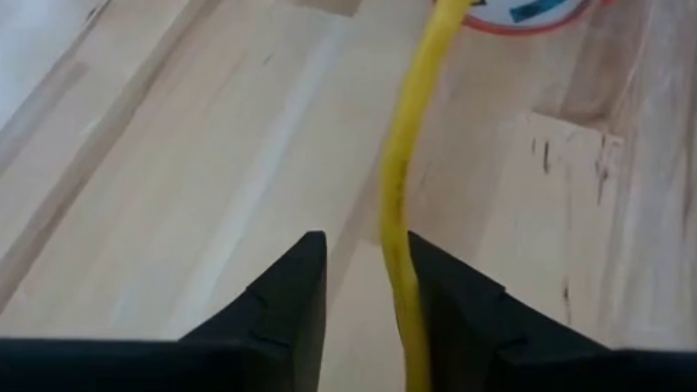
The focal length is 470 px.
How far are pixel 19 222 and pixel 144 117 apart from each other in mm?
69

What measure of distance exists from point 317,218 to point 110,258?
0.084m

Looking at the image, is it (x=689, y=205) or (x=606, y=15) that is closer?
(x=689, y=205)

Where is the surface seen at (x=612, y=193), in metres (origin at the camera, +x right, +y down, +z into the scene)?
(0.104, -0.001, 0.194)

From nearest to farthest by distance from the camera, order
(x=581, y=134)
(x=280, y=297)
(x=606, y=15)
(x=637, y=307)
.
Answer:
(x=280, y=297) < (x=637, y=307) < (x=581, y=134) < (x=606, y=15)

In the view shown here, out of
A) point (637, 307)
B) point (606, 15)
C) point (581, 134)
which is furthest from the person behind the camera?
point (606, 15)

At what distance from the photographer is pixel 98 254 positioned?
18.0 cm

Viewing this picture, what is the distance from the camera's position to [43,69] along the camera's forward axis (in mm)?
220

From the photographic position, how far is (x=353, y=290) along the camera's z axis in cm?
17.6

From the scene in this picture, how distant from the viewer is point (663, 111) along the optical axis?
0.210 meters

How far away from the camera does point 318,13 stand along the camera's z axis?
0.236 meters

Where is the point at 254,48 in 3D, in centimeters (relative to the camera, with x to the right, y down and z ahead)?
(-4.7, -7.3, 22.6)

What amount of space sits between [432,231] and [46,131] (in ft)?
0.589

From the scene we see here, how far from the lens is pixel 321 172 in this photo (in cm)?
19.7

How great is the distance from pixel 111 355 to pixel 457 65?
212 mm

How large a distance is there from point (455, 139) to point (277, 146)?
77 mm

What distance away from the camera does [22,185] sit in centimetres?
19.2

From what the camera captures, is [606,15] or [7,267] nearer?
[7,267]

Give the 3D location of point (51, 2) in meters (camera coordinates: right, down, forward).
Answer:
(-0.166, -0.108, 0.240)

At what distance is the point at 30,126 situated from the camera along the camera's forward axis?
206mm

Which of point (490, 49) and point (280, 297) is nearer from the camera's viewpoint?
point (280, 297)

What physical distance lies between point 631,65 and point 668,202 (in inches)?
2.70

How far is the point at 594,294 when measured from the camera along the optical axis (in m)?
0.176
